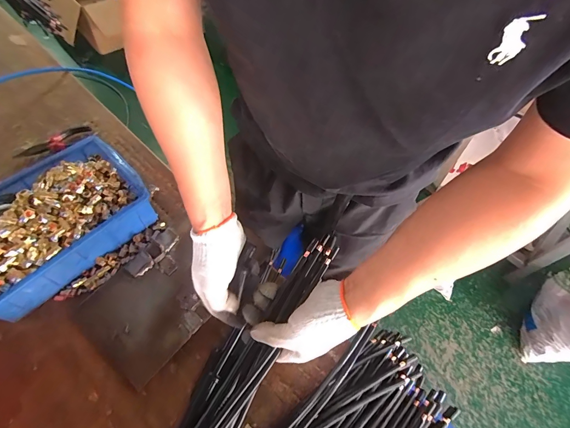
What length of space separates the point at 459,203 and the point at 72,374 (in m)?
0.581

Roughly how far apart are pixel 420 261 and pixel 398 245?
0.032 metres

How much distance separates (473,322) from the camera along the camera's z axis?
1.362 metres

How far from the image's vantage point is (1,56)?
892 millimetres

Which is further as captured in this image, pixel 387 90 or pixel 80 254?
pixel 80 254

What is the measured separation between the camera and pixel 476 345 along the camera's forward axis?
130.4 cm

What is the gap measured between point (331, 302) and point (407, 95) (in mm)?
239

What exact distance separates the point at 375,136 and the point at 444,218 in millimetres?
123

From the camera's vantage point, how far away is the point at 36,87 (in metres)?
0.804

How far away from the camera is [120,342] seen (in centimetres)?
48.7

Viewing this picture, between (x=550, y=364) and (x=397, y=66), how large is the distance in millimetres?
1604

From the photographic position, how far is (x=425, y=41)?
213 mm

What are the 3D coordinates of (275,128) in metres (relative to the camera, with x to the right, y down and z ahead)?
(-0.010, -0.099, 0.371)

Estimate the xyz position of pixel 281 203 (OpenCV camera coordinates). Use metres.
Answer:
(-0.006, -0.020, 0.608)

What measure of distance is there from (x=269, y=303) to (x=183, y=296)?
0.179 m

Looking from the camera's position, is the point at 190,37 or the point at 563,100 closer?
the point at 563,100

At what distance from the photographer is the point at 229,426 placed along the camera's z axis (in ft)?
1.297

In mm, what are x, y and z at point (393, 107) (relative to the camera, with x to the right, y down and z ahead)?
(91, -89, 269)

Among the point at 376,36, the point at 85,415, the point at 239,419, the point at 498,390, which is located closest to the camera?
the point at 376,36

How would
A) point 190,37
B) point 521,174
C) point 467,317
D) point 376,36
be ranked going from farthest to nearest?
1. point 467,317
2. point 190,37
3. point 521,174
4. point 376,36

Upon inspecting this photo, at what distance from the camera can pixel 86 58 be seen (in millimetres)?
1898

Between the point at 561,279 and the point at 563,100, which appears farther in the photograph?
the point at 561,279

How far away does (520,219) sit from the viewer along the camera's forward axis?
30.6cm
